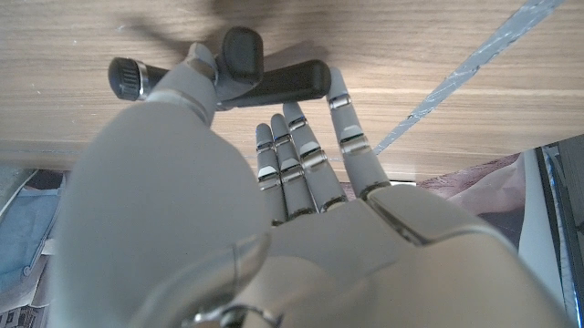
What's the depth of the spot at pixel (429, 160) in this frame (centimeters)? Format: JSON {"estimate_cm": 40}
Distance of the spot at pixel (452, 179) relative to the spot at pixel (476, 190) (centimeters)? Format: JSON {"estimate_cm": 6}
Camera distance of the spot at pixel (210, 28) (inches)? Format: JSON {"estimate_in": 5}
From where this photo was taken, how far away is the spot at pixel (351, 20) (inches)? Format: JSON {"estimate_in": 5}
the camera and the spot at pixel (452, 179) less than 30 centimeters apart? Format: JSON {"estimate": false}
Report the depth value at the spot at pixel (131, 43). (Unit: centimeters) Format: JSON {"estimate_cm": 16}
